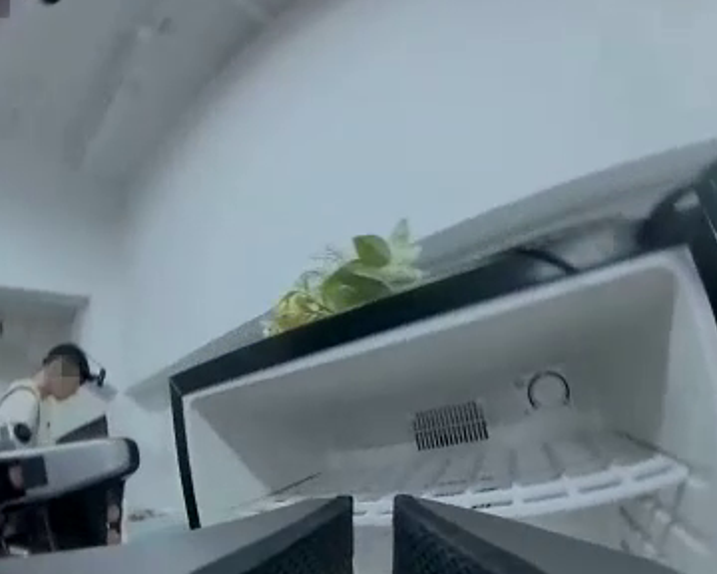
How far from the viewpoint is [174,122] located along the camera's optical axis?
1718 mm

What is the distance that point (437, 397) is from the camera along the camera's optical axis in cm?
32.0

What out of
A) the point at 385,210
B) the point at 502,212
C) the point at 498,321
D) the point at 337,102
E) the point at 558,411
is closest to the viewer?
the point at 498,321

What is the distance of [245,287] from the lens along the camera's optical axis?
98.8 cm

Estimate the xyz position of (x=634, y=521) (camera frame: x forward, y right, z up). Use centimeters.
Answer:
(14.8, 24.2, -18.8)

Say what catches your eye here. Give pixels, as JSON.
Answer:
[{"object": "white wire shelf", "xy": [534, 489]}]

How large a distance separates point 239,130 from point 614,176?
4.333 feet

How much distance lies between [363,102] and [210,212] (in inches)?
29.25

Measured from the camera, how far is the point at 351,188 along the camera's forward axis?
2.745ft

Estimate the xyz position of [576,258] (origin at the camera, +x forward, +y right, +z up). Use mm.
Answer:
(130, 106, 18)

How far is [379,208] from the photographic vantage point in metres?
0.774

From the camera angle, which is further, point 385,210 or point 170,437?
point 170,437

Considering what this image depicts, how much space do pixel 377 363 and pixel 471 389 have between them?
16.6cm

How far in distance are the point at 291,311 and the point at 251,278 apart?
0.752m

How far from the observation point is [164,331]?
1261 millimetres

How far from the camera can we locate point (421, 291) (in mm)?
162

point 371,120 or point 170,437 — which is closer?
point 371,120

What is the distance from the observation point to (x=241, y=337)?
1.039 meters
